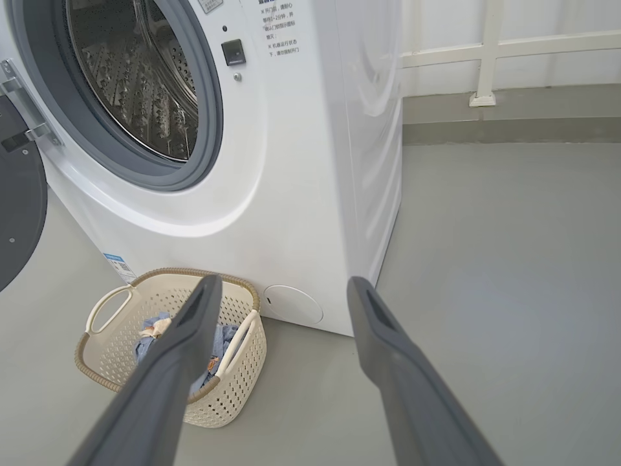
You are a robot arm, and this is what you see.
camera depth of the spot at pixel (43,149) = 49.2 cm.
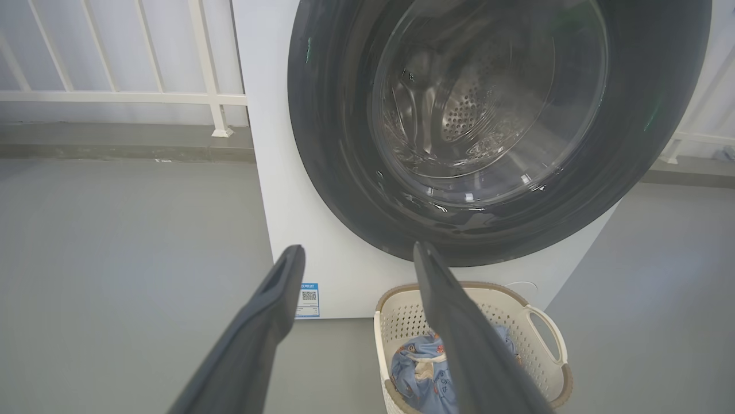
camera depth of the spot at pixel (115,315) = 56.4 cm.
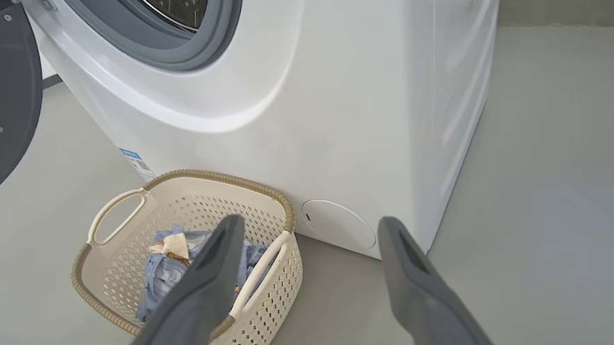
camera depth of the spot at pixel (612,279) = 39.4 cm.
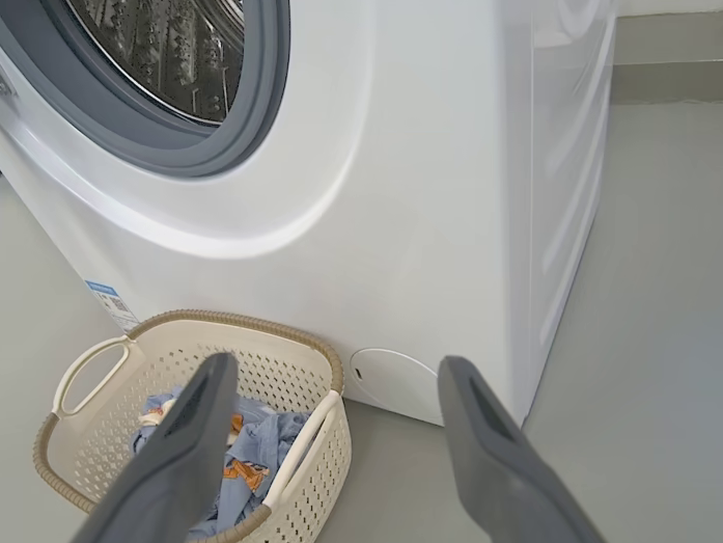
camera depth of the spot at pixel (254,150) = 40.2 cm.
